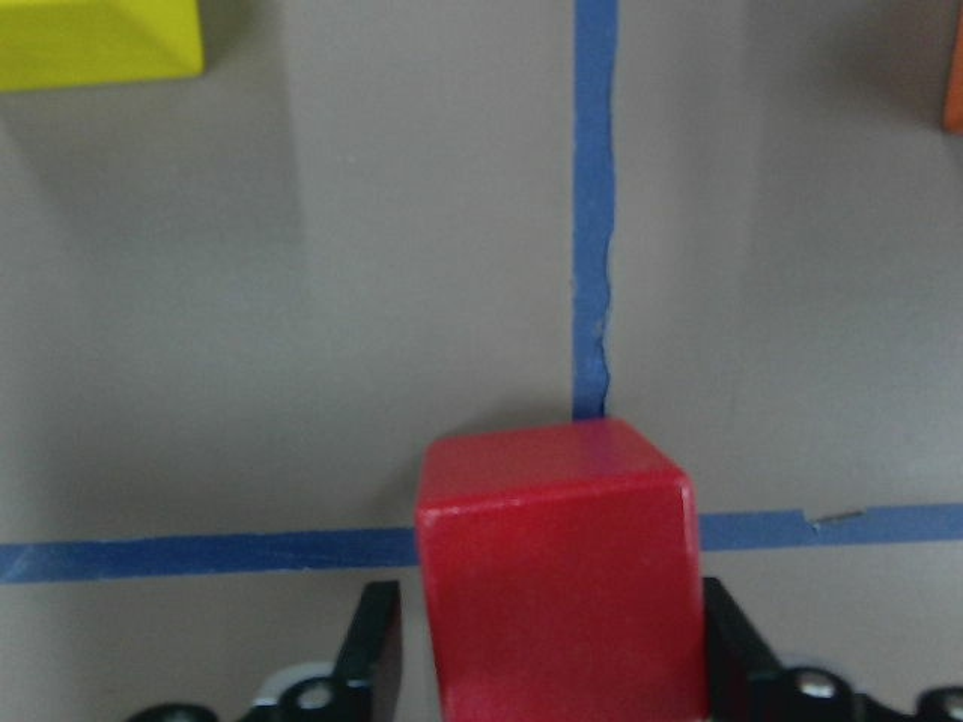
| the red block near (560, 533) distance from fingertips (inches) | 2 |
